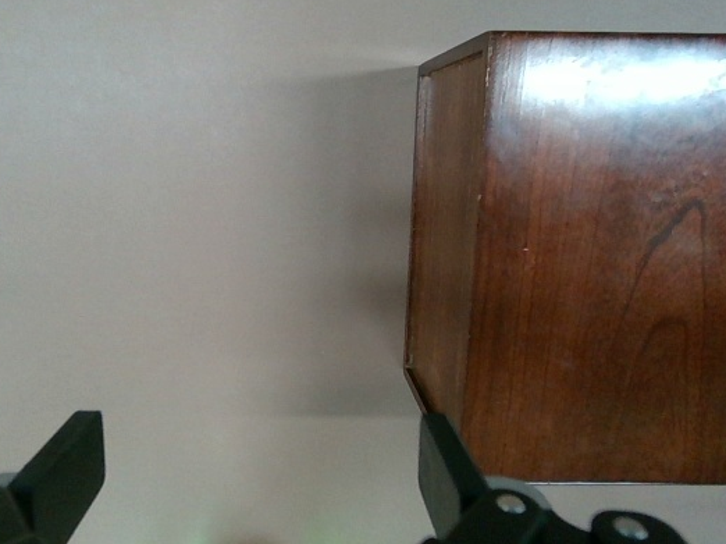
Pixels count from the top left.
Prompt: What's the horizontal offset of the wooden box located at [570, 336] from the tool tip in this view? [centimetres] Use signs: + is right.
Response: 21.8

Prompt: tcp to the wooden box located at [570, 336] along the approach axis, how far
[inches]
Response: 9.4

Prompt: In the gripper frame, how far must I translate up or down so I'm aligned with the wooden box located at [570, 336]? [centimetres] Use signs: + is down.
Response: 3.2

